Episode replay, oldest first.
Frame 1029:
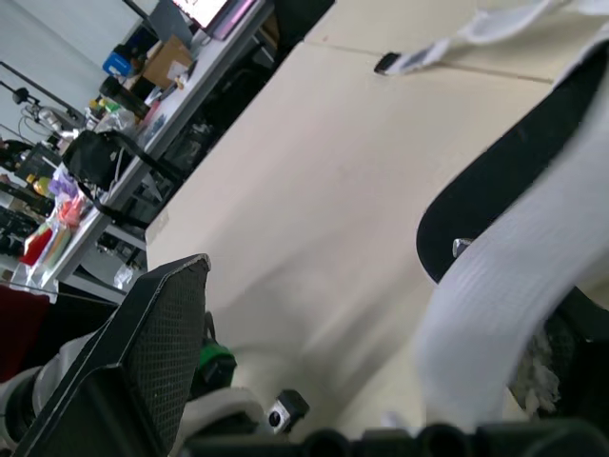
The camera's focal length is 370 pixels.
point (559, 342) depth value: 6.7 centimetres.
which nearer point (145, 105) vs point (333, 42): Point (333, 42).
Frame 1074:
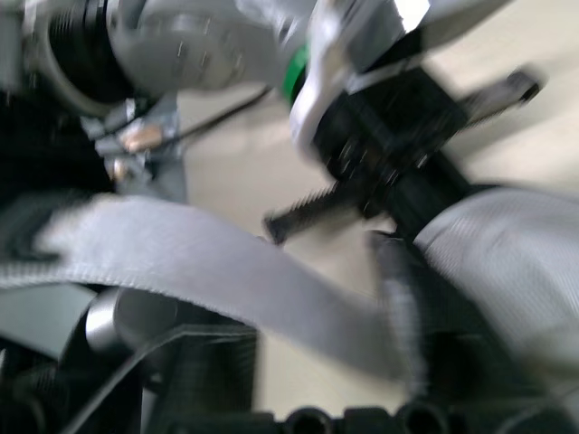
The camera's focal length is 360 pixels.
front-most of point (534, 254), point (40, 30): Point (534, 254).
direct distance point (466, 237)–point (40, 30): 22.9 centimetres.
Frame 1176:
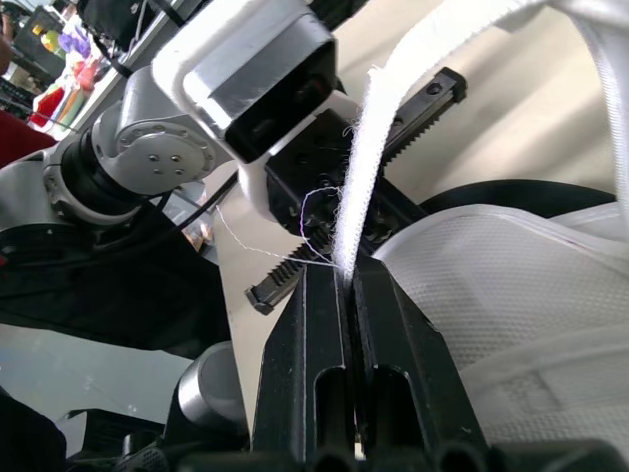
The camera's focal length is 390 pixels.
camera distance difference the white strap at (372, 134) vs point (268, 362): 2.1 centimetres.
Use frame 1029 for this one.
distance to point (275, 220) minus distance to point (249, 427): 17.1 centimetres.
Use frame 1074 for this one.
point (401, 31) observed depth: 8.7 centimetres.
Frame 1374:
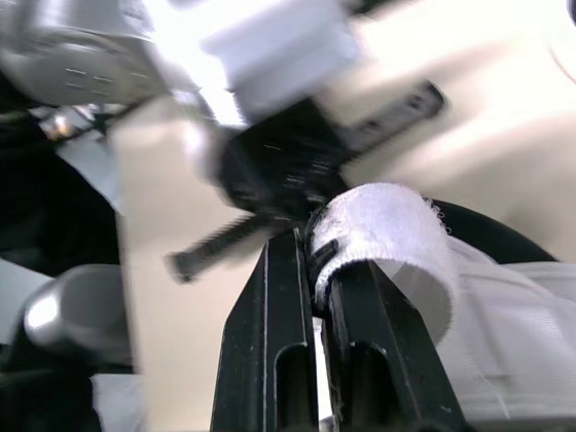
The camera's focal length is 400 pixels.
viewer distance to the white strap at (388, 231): 7.5 centimetres.
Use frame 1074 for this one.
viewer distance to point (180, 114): 30.0 centimetres.
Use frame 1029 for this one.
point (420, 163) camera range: 25.9 centimetres.
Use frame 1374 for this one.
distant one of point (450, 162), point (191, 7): Point (450, 162).
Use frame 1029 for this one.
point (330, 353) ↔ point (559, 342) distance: 17.7 centimetres.
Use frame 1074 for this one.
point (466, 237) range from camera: 10.1 centimetres.
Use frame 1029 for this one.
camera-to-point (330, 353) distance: 23.2 centimetres.
